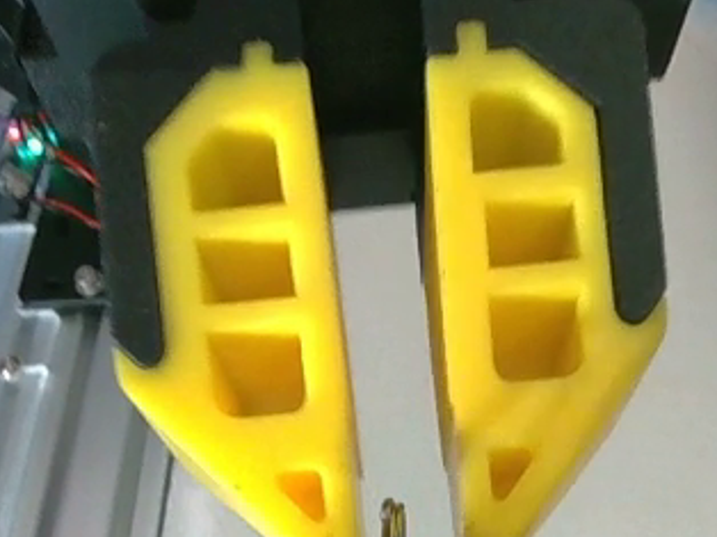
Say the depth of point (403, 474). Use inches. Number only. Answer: 13.7
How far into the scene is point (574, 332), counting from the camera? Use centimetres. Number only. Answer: 10.4
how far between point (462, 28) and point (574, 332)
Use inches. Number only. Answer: 1.5
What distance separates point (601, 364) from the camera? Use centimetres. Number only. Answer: 10.2
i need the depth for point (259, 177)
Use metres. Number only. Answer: 0.115
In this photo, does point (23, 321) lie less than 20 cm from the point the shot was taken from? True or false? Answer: False.
